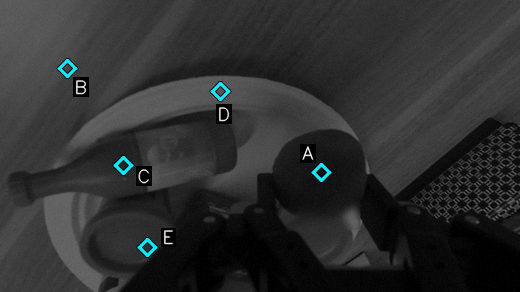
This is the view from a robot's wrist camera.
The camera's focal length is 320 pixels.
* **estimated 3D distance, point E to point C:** 4.9 cm
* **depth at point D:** 17.2 cm
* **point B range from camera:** 17.2 cm
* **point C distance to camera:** 16.1 cm
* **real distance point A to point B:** 14.3 cm
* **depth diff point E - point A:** 2.9 cm
